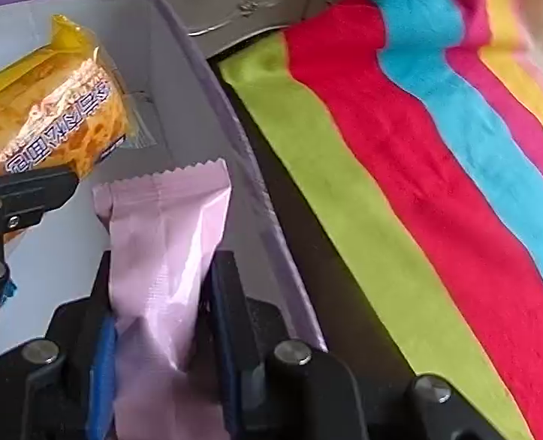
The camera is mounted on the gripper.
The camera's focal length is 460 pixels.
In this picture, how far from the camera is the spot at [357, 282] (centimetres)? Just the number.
22.1
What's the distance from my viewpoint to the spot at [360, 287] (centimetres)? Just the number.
22.1
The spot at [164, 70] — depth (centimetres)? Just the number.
30.0
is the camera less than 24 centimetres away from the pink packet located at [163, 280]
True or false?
True
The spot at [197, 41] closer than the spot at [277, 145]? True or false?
False
